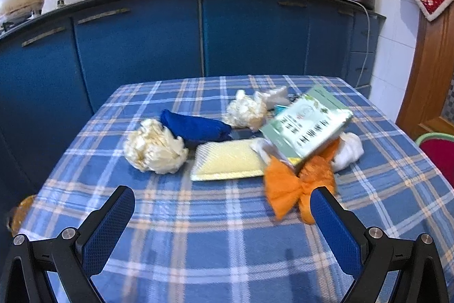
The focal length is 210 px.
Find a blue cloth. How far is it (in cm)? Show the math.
Position in the image: (195, 129)
Edges: (160, 122), (229, 136)
Size in the image = sqrt((229 - 160)^2 + (136 - 122)^2) = 70 px
Actual size ≈ 8.3 cm
Depth = focal length * actual size / size in the image = 210 * 8.3 / 70 = 24.9 cm
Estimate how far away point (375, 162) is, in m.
0.22
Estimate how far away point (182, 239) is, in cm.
15.9
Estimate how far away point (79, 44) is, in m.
0.45
